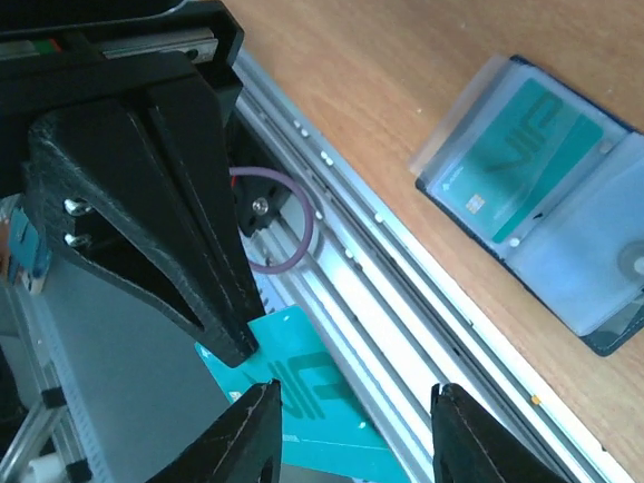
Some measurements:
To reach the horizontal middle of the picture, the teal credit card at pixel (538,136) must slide left.
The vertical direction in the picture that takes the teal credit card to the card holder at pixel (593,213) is down.
